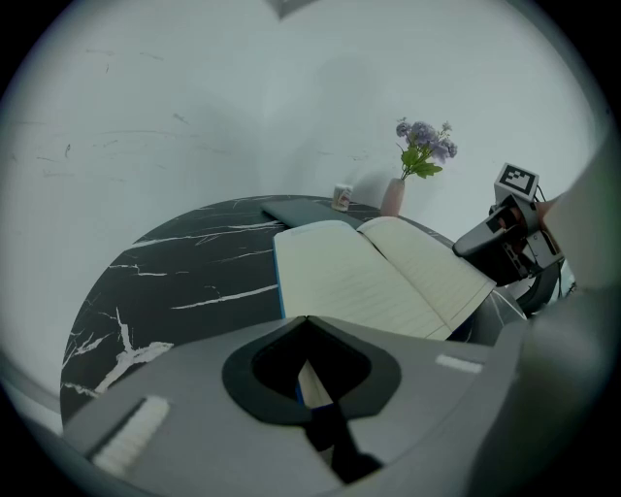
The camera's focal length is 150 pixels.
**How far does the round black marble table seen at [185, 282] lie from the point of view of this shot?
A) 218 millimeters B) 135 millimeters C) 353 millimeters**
B

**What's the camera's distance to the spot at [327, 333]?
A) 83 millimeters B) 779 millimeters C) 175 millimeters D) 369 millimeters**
A

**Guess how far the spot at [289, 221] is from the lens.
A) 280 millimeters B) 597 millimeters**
A

